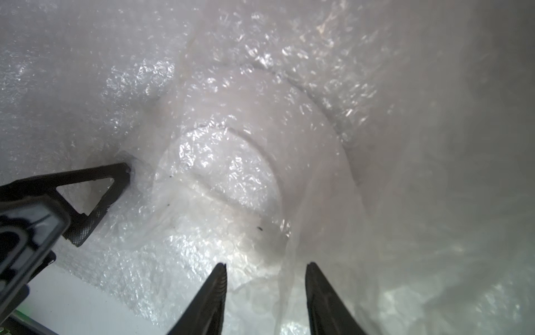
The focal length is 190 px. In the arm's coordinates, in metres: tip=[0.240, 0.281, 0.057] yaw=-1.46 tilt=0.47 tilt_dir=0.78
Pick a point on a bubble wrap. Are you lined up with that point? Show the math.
Bubble wrap: pixel (253, 103)
Spot straight below the gripper: (284, 235)
Offset right in the picture ≈ -0.022 m
Offset up in the picture ≈ 0.086 m
Picture right, in the arm's axes = (cos(yaw), sin(yaw)) = (cos(-1.46), sin(-1.46)) = (0.111, -0.994)
Picture up, in the arm's axes = (-sin(yaw), cos(yaw)) = (0.994, 0.111)
Move = offset right · picture right + offset up · picture up = -0.022 · (0.111, -0.994) + 0.086 · (0.994, 0.111) = (0.083, 0.031) m
New position = tip + move = (0.240, 0.281) + (0.083, 0.031) = (0.323, 0.312) m
Length of the move = √(0.083² + 0.031²) = 0.089 m
Lined up (within 0.02 m)? 0.089 ≥ 0.02, so no
